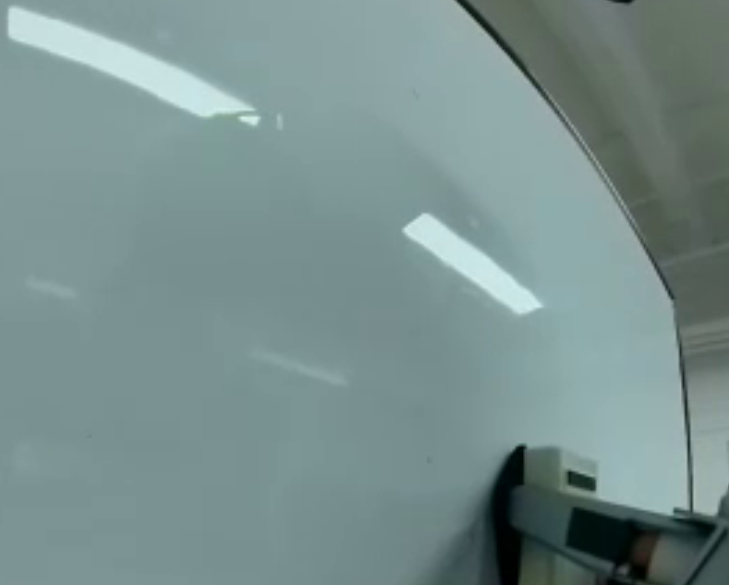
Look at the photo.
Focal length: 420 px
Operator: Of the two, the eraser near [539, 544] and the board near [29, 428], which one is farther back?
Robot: It would be the eraser.
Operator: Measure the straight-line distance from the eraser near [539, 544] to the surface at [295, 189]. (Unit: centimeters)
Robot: About 23.6 cm, straight-line.
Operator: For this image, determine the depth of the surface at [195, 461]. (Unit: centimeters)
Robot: Approximately 13.6 cm.
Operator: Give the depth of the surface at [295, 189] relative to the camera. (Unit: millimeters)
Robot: Close to 219 mm.
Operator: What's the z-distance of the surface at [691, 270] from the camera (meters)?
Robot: About 2.821 m from the camera.
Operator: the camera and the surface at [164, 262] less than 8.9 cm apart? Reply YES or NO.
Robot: NO.
